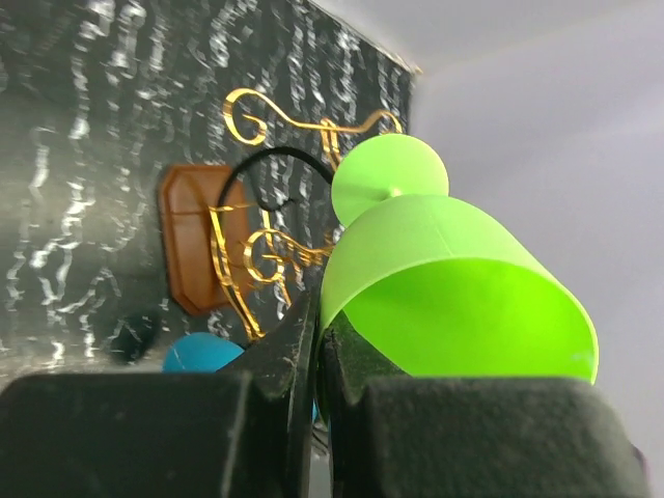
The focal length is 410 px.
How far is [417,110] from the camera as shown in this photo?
3.412ft

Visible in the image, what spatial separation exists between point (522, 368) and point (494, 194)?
0.824 m

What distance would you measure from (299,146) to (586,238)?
0.562m

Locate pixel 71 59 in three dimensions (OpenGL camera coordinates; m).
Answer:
(-0.303, 0.229, -0.479)

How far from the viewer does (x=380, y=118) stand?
92.3 cm

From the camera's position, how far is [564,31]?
83.9 centimetres

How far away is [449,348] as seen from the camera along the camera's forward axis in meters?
0.162

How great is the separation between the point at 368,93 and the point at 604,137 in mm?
469

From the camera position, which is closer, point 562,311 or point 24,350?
point 562,311

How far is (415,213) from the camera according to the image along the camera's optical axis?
132 millimetres

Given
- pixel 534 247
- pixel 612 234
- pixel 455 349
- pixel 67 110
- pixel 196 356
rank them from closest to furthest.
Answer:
1. pixel 455 349
2. pixel 196 356
3. pixel 67 110
4. pixel 612 234
5. pixel 534 247

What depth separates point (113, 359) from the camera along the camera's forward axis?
51.3 cm

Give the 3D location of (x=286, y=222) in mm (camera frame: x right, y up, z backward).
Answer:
(-67, 52, -723)

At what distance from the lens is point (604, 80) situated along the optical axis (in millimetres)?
770

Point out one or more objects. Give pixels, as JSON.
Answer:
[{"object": "wine glass", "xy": [455, 269]}]

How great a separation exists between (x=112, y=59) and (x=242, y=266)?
32.5 cm

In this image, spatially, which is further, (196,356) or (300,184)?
(300,184)

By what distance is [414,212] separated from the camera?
0.437 ft
